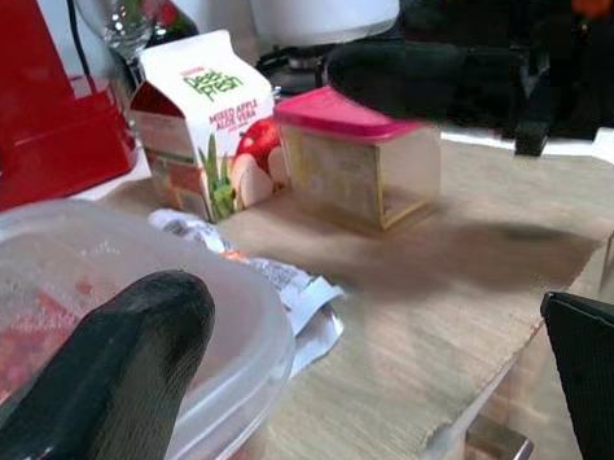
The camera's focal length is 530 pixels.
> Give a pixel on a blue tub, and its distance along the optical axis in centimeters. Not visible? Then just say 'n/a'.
n/a
